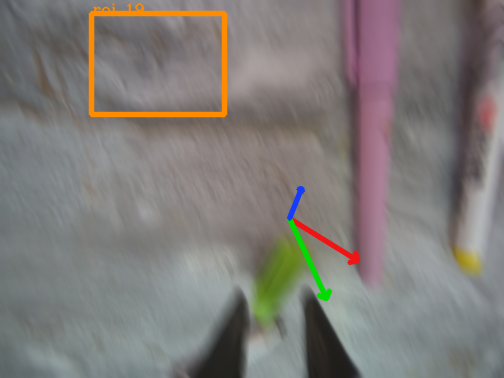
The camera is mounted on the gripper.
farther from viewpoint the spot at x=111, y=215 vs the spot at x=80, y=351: The spot at x=80, y=351
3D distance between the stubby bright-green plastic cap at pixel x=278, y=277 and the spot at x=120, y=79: 10.4 cm
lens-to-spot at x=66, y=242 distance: 11.7 cm
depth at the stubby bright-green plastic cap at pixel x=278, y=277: 9.8 cm
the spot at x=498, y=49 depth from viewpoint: 6.3 cm
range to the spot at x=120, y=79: 9.2 cm
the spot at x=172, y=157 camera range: 9.8 cm
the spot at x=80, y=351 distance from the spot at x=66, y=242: 6.6 cm
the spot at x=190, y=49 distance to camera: 8.6 cm
